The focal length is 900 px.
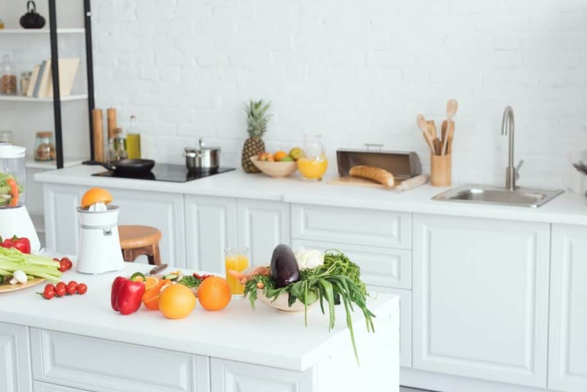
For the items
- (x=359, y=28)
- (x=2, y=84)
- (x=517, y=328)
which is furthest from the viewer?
(x=2, y=84)

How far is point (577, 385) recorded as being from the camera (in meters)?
4.00

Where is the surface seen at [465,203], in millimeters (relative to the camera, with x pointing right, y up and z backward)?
(790, -34, -4146)

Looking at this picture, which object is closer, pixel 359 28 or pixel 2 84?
pixel 359 28

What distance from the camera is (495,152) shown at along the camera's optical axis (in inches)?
183

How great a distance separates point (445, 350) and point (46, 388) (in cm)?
210

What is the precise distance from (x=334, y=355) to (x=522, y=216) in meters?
1.74

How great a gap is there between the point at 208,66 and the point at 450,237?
6.63 ft

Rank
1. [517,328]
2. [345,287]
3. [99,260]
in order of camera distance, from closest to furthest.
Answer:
[345,287] → [99,260] → [517,328]

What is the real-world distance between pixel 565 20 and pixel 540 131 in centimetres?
55

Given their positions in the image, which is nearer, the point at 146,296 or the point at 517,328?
the point at 146,296

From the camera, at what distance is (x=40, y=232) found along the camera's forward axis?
18.9 feet

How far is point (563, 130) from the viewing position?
4.49m

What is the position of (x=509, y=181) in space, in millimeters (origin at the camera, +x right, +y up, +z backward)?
(1089, 72, -4548)

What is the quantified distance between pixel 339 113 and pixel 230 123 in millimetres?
747

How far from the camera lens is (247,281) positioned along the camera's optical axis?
2682 millimetres

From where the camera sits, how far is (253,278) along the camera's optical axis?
2.64 metres

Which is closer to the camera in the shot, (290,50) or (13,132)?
(290,50)

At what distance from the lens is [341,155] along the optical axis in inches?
195

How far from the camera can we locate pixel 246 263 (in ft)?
9.44

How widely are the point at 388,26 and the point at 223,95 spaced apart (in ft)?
3.74

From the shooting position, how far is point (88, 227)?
3.08 m

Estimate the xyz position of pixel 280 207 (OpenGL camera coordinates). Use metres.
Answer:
(-0.07, -0.06, -4.64)
